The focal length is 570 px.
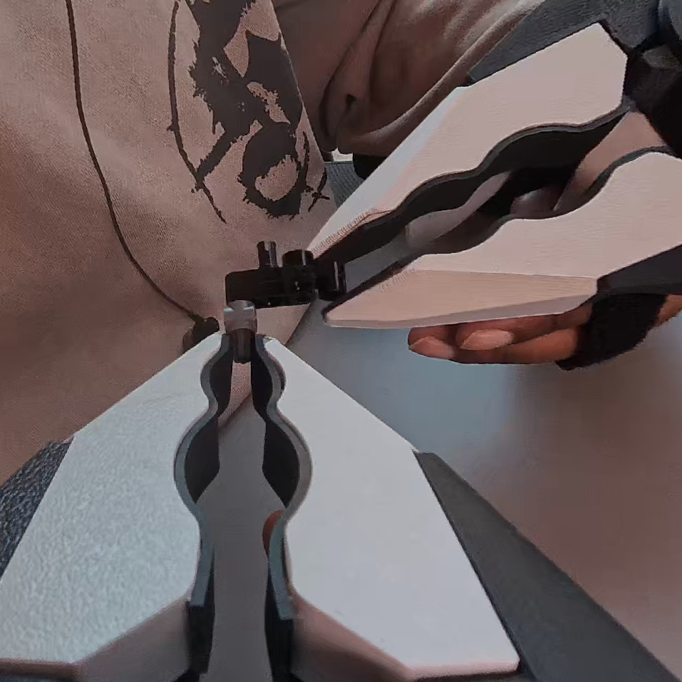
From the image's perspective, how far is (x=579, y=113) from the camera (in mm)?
165

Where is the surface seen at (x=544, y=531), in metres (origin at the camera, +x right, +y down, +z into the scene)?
(0.065, 0.065, 0.200)

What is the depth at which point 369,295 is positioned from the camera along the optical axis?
0.149m

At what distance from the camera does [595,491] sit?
0.209 m

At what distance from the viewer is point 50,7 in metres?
0.213

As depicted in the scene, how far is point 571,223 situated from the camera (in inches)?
6.08

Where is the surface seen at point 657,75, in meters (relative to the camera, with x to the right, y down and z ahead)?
(0.079, -0.068, 0.174)

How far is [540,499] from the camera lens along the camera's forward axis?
0.209 metres

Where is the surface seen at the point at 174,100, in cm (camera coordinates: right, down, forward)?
(-7.9, -10.9, 26.5)

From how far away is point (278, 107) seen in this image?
0.326 m

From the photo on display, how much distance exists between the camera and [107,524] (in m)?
0.074

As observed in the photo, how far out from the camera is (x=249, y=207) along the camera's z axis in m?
0.299
